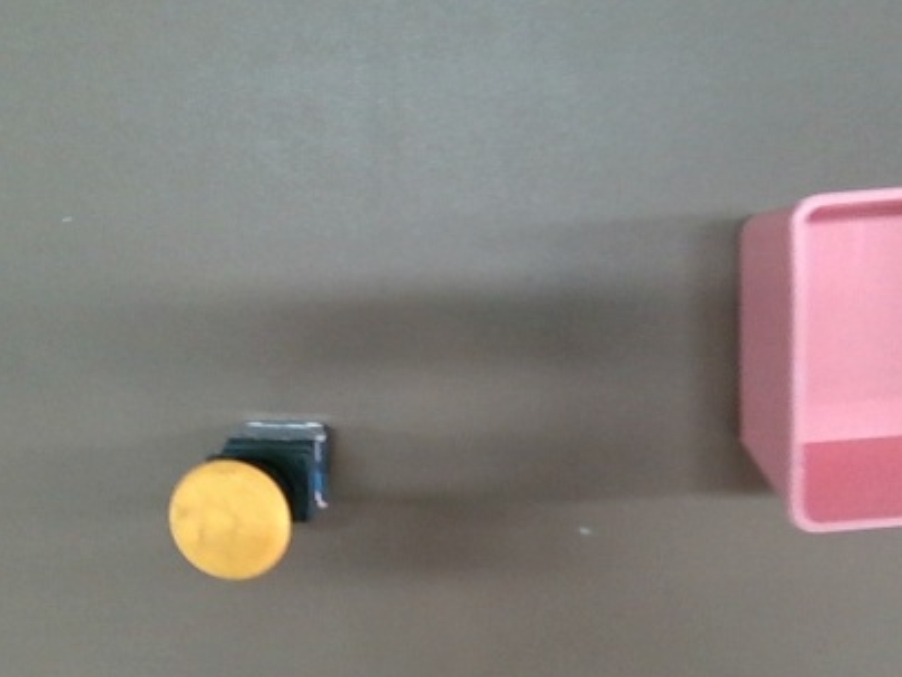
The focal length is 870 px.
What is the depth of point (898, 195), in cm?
27.3
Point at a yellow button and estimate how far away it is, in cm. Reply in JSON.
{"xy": [231, 526], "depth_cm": 26.9}
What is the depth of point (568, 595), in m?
0.362
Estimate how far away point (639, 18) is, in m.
0.313
